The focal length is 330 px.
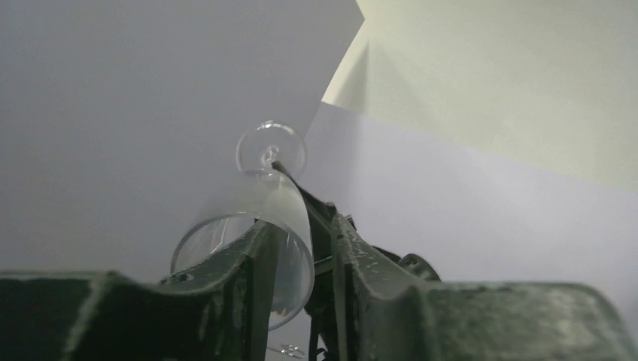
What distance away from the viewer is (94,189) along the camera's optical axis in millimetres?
645

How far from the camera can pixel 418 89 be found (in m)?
1.050

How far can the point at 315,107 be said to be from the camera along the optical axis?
3.664 ft

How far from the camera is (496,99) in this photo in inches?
37.06

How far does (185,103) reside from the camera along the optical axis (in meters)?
0.738

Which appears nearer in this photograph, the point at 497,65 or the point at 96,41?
the point at 96,41

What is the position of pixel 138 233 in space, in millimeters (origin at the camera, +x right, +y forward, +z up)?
(-419, 751, -119)

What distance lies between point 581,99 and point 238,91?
0.904 meters

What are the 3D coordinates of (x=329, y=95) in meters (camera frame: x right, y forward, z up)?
(0.043, 1.181, 0.318)

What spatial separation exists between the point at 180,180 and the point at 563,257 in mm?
897

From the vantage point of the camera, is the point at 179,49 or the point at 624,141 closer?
the point at 179,49

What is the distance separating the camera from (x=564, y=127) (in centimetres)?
84.8

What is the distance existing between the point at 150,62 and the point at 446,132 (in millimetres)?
799

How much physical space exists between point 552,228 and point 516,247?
0.288ft

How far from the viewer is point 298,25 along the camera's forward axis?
3.055 ft

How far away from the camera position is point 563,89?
87.4cm

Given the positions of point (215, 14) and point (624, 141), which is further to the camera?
point (624, 141)
